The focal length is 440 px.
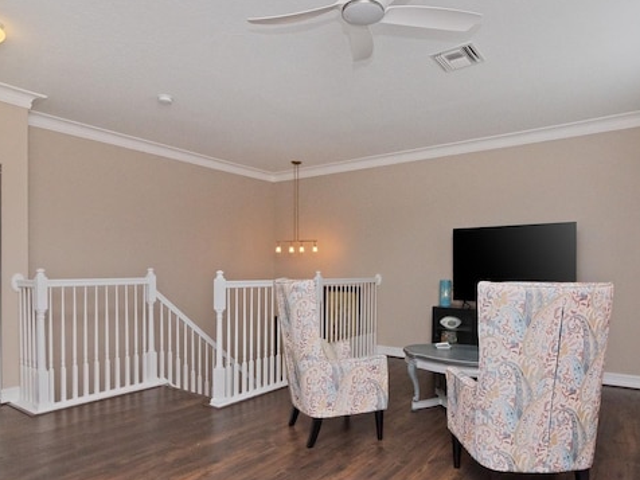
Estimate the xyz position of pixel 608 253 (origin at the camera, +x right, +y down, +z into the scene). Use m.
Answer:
(2.92, 0.14, 4.24)

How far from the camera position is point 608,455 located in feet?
8.53

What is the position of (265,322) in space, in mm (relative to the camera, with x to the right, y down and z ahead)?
(-514, 797, 4224)

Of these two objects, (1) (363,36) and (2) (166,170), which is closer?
(1) (363,36)

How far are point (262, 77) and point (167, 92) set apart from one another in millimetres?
908

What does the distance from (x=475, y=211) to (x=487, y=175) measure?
44 centimetres

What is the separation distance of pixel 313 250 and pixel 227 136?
6.90 ft

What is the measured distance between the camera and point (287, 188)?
7.00 meters

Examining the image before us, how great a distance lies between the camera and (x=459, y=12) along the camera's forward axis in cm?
219

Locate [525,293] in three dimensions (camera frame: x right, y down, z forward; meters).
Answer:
(0.93, 0.24, 1.91)

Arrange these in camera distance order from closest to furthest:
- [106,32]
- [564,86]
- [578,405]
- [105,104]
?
[578,405]
[106,32]
[564,86]
[105,104]

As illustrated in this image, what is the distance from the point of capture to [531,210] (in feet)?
15.5

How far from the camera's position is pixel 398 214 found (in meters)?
5.78

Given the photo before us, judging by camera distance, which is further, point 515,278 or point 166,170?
point 166,170

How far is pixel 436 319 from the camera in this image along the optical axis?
5064mm

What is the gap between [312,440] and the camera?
284 centimetres

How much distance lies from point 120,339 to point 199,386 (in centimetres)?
105

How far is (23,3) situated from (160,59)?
2.68 feet

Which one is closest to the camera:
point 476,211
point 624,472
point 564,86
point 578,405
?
point 578,405

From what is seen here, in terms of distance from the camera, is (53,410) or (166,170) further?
(166,170)

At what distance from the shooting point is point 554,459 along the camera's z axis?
194 cm

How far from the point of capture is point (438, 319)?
5024 mm

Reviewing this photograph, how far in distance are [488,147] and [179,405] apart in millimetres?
4233
